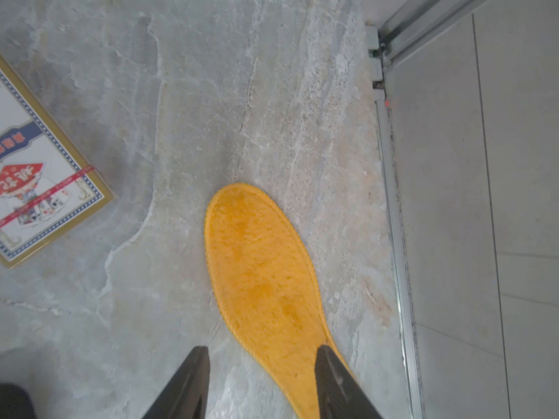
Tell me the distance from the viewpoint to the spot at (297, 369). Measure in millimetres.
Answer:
Its depth is about 188 mm.
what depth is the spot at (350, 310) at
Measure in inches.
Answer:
Roughly 8.7 in.
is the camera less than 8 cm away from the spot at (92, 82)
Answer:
No.
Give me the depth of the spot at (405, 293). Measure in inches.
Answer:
11.3 in, roughly.
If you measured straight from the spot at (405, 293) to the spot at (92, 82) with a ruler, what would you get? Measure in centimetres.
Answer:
About 34.7 cm apart.
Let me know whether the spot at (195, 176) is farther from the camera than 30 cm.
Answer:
No.
